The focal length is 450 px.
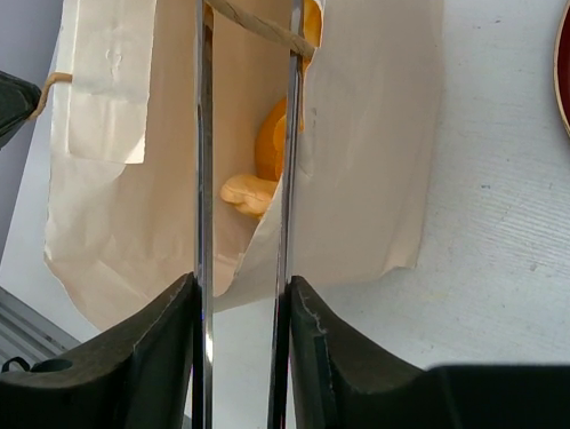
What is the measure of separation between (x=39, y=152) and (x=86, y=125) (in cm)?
58.7

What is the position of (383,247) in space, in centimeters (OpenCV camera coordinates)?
(7.4, 2.5, 34.2)

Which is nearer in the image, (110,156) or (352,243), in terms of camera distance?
(110,156)

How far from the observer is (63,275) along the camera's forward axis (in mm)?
211

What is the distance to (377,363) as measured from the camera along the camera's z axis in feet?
0.259

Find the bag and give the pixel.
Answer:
(371, 161)

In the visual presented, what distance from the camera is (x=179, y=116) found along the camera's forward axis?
0.905 ft

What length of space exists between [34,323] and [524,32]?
29.37 inches

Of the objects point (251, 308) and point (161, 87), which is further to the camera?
point (251, 308)

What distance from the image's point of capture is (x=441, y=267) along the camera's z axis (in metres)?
0.406

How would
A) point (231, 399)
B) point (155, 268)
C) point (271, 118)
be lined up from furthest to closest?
point (231, 399) → point (271, 118) → point (155, 268)

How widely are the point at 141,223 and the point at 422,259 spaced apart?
0.266 meters

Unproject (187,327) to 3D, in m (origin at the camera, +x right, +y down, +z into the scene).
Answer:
(-0.027, 0.031, 0.121)

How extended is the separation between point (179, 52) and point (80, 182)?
10.0 cm

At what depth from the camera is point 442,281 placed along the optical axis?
404 mm

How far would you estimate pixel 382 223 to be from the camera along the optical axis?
1.055ft

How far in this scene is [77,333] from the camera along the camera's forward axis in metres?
0.628

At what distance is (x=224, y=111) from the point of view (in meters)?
0.343
